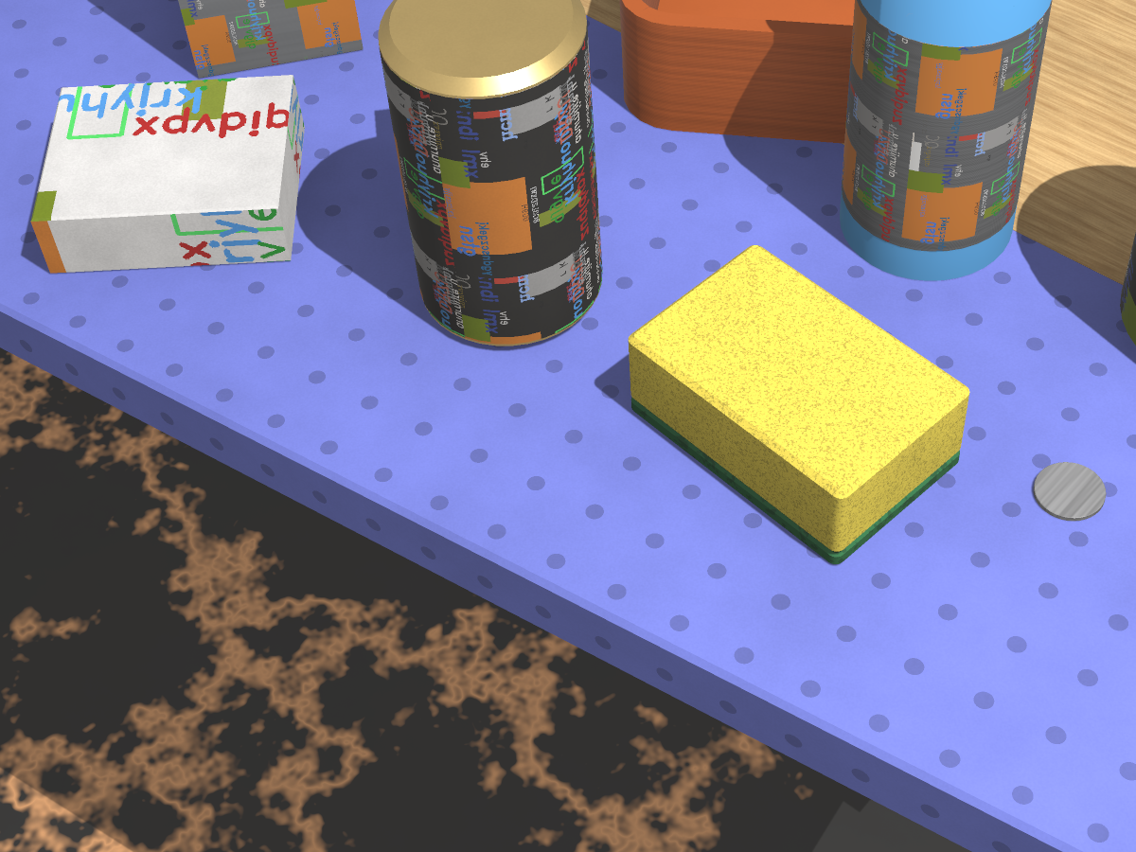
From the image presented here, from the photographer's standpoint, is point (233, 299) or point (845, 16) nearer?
point (233, 299)

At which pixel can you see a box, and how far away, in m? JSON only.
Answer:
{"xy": [170, 174], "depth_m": 0.703}

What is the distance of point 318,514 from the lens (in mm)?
1457

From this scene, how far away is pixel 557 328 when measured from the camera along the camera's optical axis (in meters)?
0.673

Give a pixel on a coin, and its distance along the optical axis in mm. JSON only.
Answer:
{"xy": [1069, 491], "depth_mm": 622}

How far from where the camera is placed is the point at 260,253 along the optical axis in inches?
27.84

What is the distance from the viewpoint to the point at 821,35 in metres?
0.696

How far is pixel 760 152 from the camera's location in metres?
0.734

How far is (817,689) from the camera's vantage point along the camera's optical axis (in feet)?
1.911

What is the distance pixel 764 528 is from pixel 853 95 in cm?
15.2

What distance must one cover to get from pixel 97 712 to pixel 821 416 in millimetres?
884

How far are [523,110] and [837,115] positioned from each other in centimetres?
17.6

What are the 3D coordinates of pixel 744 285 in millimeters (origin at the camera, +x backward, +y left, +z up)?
(-639, -59, 47)

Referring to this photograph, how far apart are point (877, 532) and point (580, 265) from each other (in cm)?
13.7

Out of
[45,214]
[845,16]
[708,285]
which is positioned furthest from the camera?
[845,16]

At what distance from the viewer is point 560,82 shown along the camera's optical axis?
1.952 feet

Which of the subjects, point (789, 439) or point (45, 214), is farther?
point (45, 214)

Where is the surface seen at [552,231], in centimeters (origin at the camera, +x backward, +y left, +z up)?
(-63.7, 0.5, 6.4)

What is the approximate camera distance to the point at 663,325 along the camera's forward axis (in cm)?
63.0
